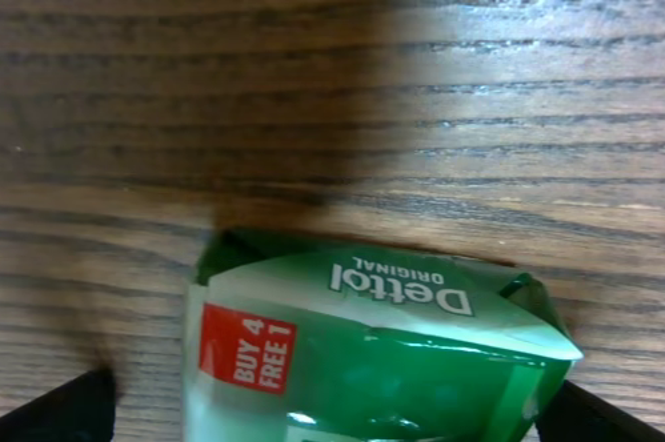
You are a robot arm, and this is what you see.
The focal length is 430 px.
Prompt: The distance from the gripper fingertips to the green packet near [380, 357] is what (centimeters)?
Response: Approximately 4.1 centimeters.

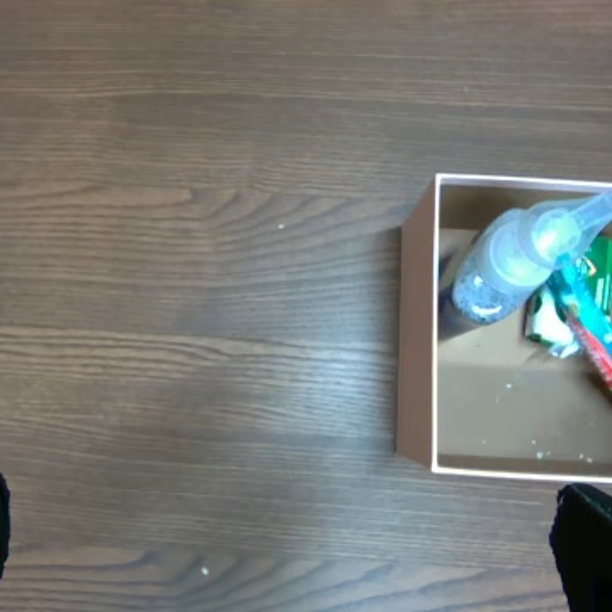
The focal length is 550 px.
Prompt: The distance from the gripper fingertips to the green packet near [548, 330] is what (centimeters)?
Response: Approximately 36.9 centimeters.

